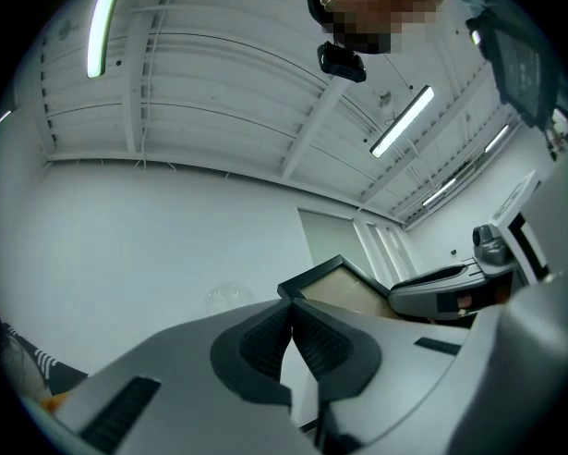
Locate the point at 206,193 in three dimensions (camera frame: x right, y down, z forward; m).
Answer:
(-0.874, -0.379, 1.433)

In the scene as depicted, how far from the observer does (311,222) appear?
2.134 metres

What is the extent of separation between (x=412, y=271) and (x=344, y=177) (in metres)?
3.004

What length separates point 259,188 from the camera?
186.2 centimetres

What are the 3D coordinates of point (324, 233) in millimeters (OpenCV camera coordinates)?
(632, 94, 2111)

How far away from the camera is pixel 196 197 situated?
1.348m

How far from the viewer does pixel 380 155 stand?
1525 millimetres

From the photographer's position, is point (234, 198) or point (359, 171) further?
point (359, 171)

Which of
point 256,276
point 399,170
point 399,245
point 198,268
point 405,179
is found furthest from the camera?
point 399,245

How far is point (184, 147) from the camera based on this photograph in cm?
138.3

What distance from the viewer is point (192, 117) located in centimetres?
113.3

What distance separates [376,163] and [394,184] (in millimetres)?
985

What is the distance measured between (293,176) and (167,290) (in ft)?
6.598

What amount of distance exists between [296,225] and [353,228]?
155.4 cm

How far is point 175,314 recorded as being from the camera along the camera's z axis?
0.732 metres

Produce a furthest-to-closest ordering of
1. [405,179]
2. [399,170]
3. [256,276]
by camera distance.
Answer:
1. [405,179]
2. [399,170]
3. [256,276]

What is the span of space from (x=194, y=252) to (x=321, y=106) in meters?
1.865

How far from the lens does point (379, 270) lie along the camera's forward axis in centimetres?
212.2

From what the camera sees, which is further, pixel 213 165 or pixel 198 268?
pixel 213 165

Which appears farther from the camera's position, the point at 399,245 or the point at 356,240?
the point at 399,245

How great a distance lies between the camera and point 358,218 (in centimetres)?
271.4

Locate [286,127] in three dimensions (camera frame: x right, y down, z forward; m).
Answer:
(0.029, -1.201, 1.452)

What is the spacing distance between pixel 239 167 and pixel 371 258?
263.5cm
